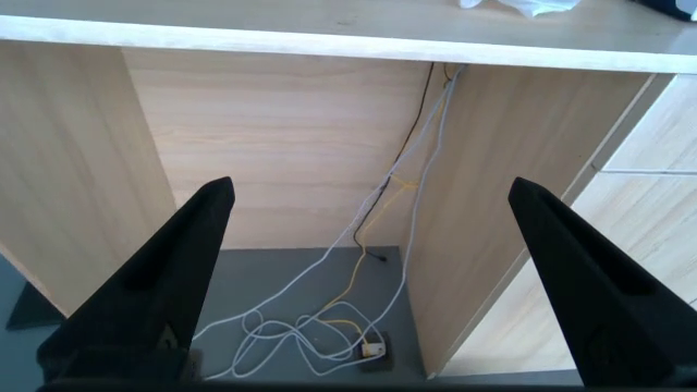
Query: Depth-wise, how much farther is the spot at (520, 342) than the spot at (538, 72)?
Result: 0.291 m
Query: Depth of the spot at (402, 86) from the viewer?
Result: 0.864 m
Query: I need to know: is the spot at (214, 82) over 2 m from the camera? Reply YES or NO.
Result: NO
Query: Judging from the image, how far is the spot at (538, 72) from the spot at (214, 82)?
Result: 0.651 m
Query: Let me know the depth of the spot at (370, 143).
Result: 0.975 m
